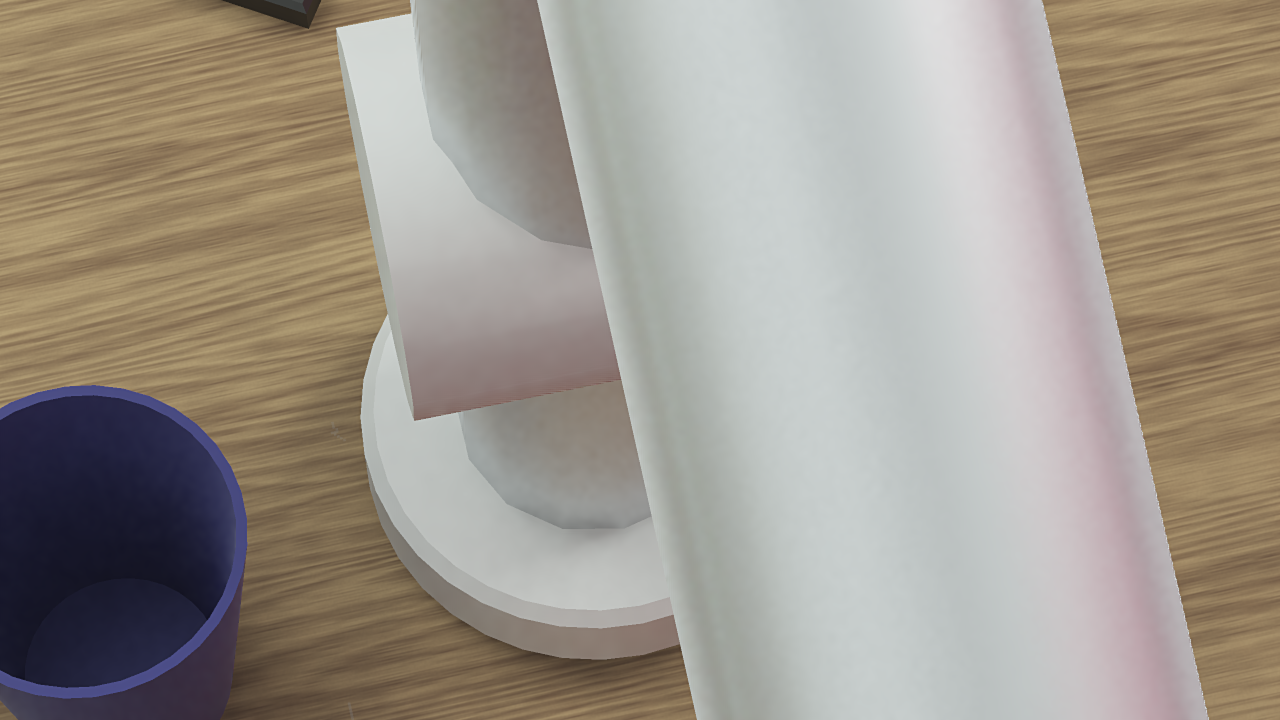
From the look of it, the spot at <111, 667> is 1.3 m from the camera.
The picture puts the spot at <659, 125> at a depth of 0.7 m.
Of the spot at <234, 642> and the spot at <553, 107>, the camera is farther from the spot at <234, 642>.
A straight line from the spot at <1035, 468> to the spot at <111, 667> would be 0.7 m long.
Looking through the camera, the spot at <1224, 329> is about 1.4 m away.
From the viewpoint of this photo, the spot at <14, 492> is 1.3 m away.
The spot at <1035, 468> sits 0.7 m from the camera.
